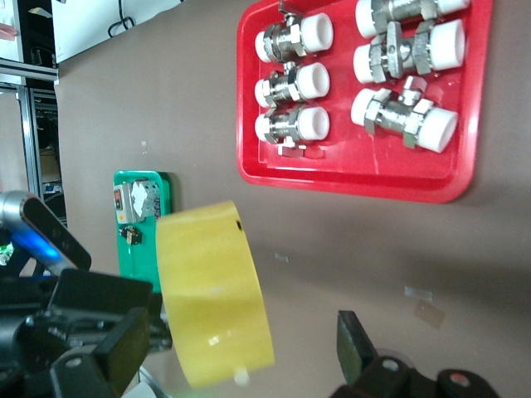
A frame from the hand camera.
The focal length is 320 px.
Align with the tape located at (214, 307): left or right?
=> That's left.
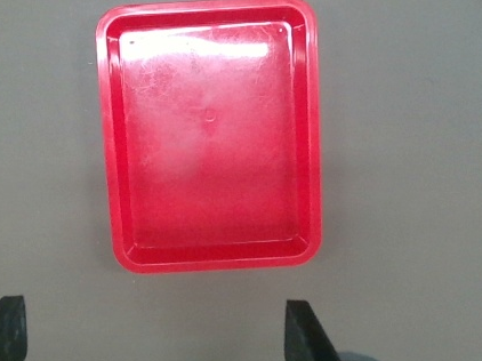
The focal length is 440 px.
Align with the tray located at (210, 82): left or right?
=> That's right.
